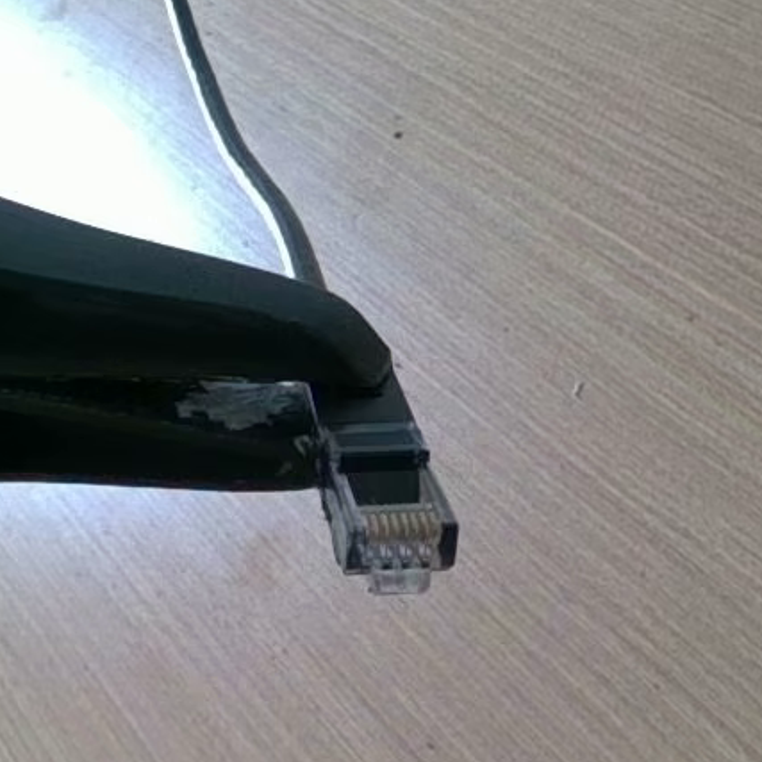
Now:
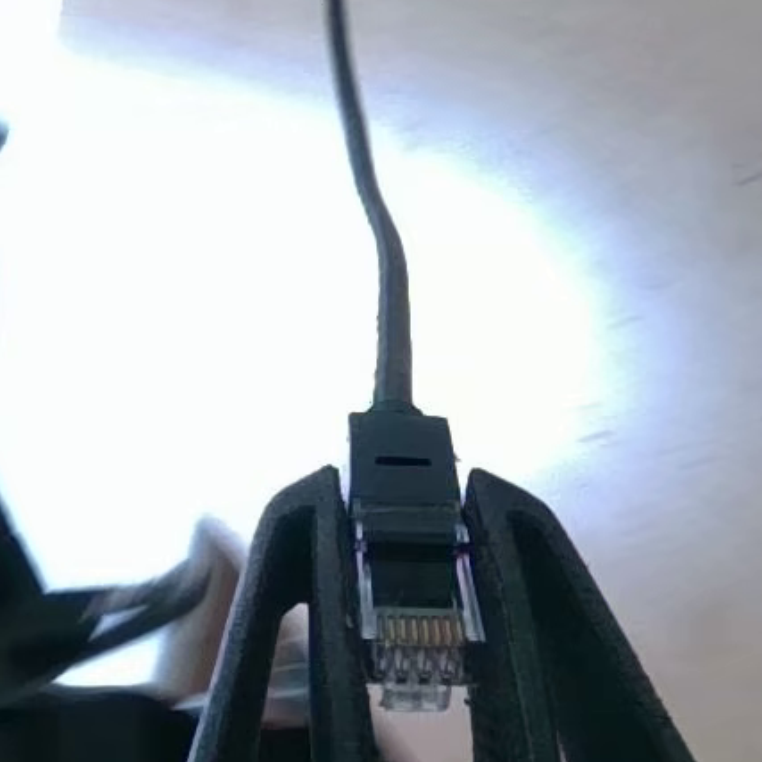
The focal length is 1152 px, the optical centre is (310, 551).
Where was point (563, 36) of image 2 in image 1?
out of view
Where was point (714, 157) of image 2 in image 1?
[366, 104]
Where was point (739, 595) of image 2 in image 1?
[302, 531]
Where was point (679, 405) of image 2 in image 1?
hidden
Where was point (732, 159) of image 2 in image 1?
[382, 110]
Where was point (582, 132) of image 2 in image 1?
[246, 44]
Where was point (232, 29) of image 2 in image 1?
out of view
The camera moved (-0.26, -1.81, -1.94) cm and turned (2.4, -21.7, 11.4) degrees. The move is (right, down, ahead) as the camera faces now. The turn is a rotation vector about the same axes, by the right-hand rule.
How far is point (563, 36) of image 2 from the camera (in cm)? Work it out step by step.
Match in image 1: out of view, so can't triangulate
Depth ≈ 44.5 cm
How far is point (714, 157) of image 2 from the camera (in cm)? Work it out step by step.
Match in image 1: (366, 104)
Lens distortion: small
Corrected for the turn = (366, 104) rotated by (-2.4, 21.7, -11.4) degrees = (731, 78)
Shift in y = 78 - 157 = -79 px
Pixels from centre = 78 - 551 = -473 px
Depth = (focal length · move down - pixels from centre · move ahead) / shift = (1152 · (-1.81) - (-473) · (-1.94)) / (-79) = (-2085.12 - 917.62) / (-79) = -3002.74 / (-79) = 38.0 cm
